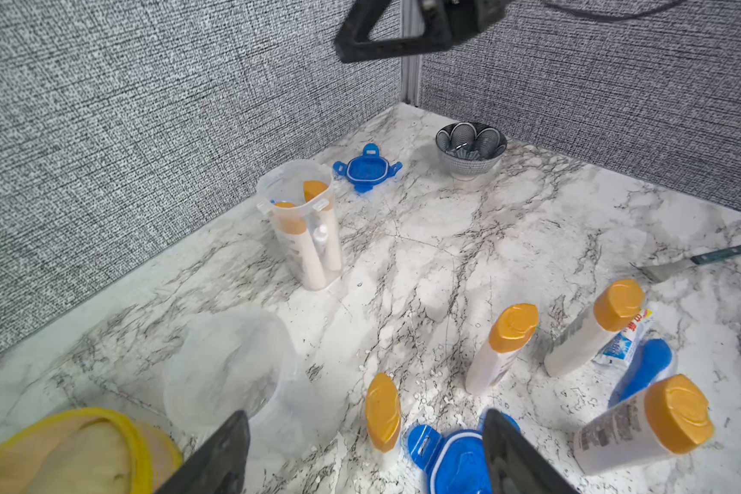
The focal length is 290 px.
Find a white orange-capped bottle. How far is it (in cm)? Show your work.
Position in the image: (514, 327)
Endpoints: (487, 339), (515, 358)
Span in the image = √((515 - 487)² + (358 - 339)²) = 34 px
Actual span ≈ 2.5 cm
Distance = focal length × actual span / span in the image = 290 × 2.5 / 34 = 21.3 cm
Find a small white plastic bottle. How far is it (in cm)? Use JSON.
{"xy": [657, 425], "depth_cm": 17.4}
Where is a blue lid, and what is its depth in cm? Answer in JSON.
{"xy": [368, 170], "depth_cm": 52.1}
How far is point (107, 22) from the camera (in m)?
0.326
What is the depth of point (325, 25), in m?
0.512
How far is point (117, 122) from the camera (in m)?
0.373
